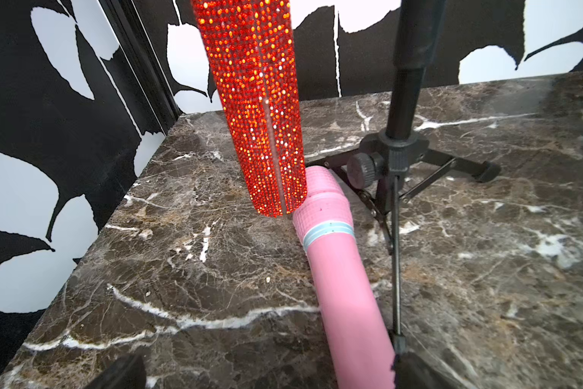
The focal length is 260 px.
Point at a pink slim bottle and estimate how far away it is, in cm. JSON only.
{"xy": [361, 349], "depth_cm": 13.1}
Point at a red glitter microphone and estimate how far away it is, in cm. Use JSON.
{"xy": [244, 25], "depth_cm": 9.3}
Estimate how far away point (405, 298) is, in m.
0.175
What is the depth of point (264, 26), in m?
0.094
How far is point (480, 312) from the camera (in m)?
0.161
